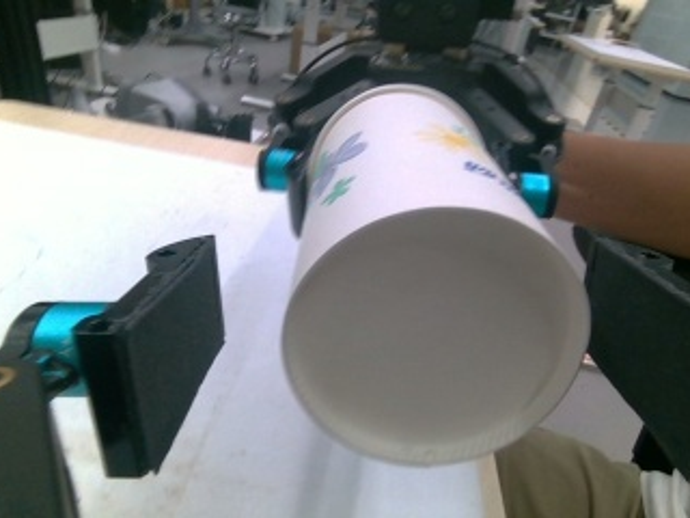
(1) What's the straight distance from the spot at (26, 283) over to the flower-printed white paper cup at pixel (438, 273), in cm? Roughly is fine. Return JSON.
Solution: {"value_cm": 32}
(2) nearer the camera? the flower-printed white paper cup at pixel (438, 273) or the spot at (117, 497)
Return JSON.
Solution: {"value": "flower-printed white paper cup at pixel (438, 273)"}
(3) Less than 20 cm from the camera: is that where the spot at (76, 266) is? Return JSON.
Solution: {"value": false}
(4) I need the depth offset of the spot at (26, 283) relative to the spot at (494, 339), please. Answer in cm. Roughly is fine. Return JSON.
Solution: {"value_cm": 22}
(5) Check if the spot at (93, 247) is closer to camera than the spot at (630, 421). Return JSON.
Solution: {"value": true}
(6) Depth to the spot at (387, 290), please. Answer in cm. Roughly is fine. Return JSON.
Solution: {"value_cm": 8}
